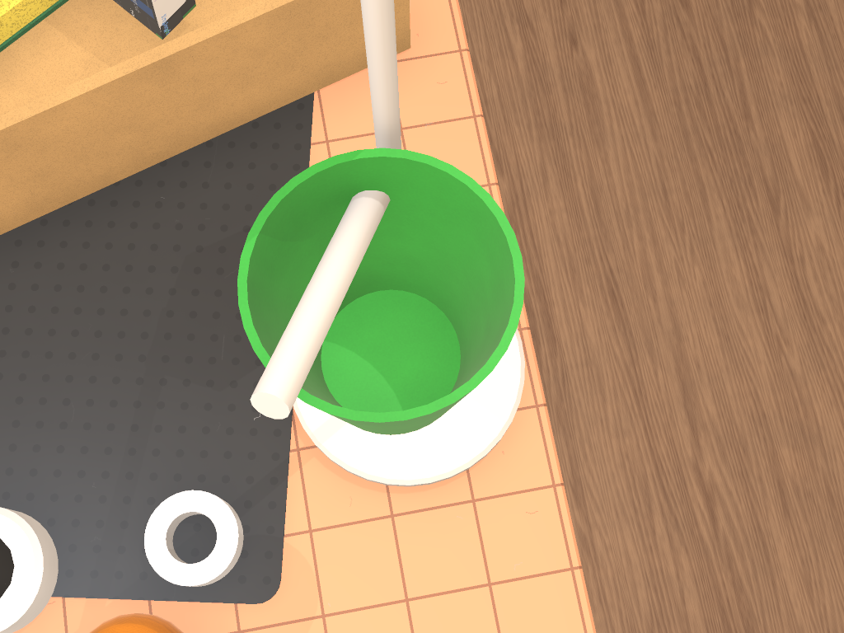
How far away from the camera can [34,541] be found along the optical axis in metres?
0.647

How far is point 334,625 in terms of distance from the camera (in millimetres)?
667

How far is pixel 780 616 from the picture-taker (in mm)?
1542

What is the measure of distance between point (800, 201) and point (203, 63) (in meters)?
1.293

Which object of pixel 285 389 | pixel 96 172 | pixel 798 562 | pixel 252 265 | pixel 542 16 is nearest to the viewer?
pixel 285 389

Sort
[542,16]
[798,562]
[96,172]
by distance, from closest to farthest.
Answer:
[96,172] → [798,562] → [542,16]

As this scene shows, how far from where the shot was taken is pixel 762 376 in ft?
5.370

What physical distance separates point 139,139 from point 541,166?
110.0 centimetres

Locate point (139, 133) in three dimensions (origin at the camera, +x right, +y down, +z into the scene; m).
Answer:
(-0.188, -0.122, 0.701)

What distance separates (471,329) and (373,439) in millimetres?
293

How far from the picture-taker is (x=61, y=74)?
76.4cm

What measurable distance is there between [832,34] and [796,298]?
0.480 meters

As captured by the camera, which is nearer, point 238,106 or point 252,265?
point 252,265

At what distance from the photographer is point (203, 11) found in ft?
2.551

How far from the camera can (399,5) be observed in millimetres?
711

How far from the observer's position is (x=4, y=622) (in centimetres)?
63.3

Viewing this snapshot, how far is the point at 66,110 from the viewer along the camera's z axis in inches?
25.15

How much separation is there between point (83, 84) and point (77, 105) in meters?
0.015

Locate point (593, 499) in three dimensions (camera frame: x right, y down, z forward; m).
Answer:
(0.258, 0.276, 1.587)

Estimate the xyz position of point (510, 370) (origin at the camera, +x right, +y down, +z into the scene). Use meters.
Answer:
(0.058, 0.035, 0.694)

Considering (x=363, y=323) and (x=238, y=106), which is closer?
(x=363, y=323)

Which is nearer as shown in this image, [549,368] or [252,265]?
[252,265]

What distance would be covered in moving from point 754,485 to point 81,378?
1.167 meters
